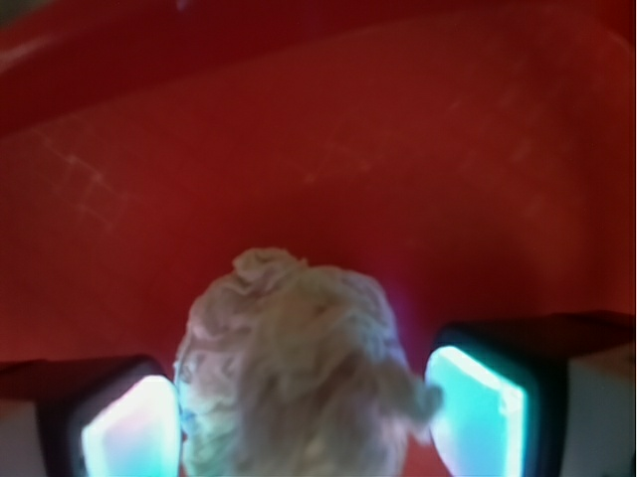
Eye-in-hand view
Could you estimate how far the spot at (79,308) is from the camera?
(A) 85 millimetres (B) 161 millimetres (C) 304 millimetres
(A) 85 millimetres
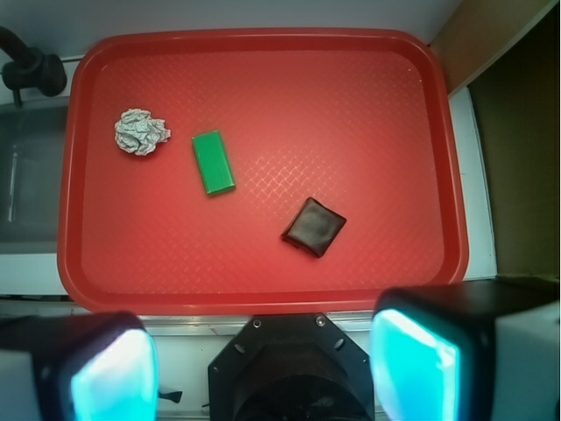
Could you estimate how far the spot at (214,59) is from the camera?
(A) 146 millimetres (B) 628 millimetres (C) 1304 millimetres (D) 303 millimetres
(D) 303 millimetres
